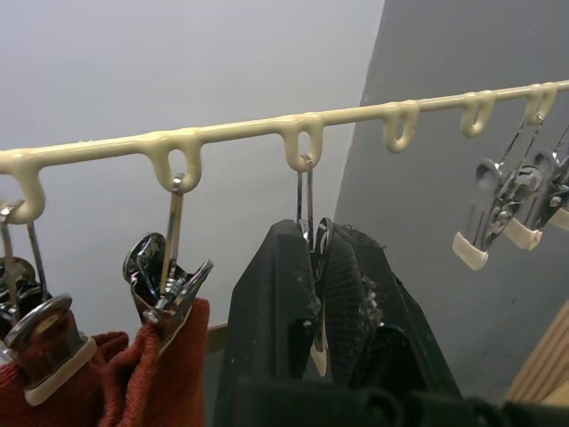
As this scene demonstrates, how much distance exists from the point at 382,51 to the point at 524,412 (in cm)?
81.1

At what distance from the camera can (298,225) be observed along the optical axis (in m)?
0.093

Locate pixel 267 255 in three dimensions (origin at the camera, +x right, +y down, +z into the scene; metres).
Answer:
(-0.004, 0.010, 0.079)

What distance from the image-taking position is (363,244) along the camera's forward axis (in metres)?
0.084

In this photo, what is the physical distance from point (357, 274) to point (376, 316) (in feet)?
0.034

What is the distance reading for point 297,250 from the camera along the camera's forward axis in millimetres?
80

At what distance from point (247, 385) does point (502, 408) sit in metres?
0.039

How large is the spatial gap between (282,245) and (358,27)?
31.18 inches

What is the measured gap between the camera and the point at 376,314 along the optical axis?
0.065m

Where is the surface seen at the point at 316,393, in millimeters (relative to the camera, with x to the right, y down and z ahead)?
(4, 26, 51)

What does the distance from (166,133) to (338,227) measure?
0.054 meters

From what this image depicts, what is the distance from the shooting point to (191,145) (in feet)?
0.326

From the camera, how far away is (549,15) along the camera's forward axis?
1.568 ft

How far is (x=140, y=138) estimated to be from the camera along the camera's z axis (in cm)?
9.6

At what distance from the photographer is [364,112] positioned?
11.9cm

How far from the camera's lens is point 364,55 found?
0.776m

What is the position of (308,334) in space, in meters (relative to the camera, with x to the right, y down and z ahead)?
(0.004, 0.022, 0.063)
